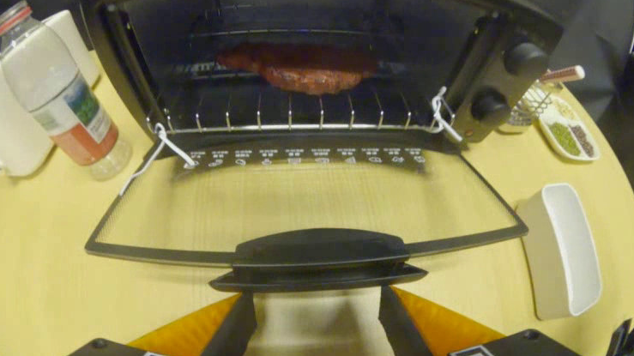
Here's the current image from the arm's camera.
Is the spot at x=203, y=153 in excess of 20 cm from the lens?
yes
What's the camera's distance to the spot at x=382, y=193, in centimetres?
24.0
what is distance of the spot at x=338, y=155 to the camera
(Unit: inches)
9.9
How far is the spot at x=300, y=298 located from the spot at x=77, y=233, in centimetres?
23.0
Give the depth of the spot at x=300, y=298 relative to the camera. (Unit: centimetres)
18.9
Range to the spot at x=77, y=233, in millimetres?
190
